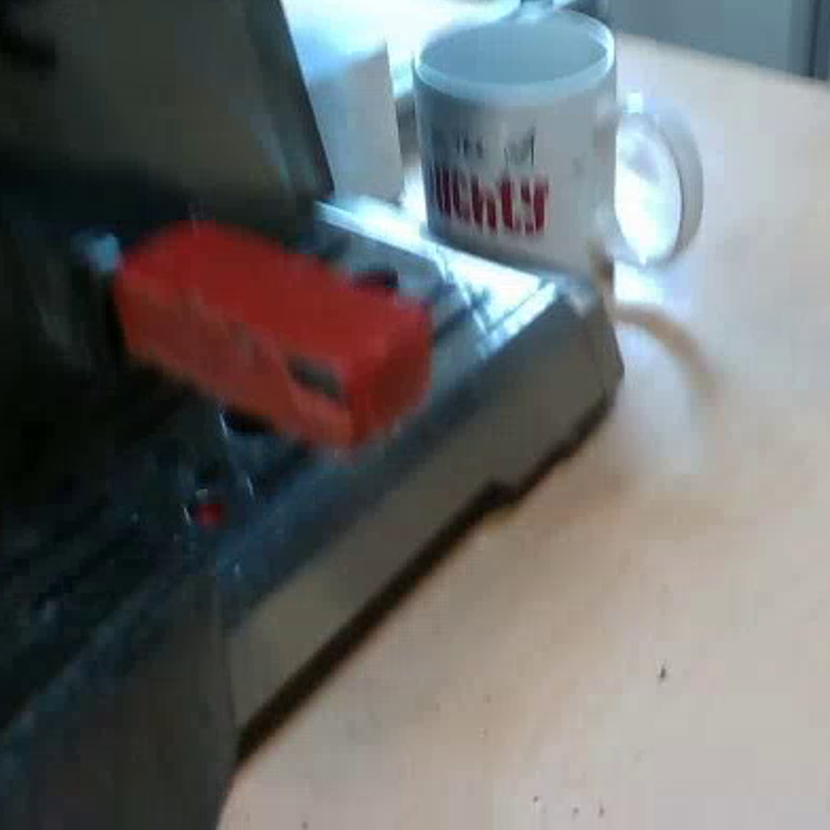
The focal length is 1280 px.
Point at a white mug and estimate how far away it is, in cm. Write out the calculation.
Position in the image: (528, 136)
Edges: (421, 160), (688, 130)
Size in the image = sqrt((688 - 421)^2 + (160 - 130)^2) = 269 px
Actual size: about 10.5 cm
Depth = focal length * actual size / size in the image = 1280 * 10.5 / 269 = 50.0 cm
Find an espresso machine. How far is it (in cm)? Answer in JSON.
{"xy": [138, 538], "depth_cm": 34.3}
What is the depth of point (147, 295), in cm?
19.0
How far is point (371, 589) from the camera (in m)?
0.368
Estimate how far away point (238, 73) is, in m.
0.437
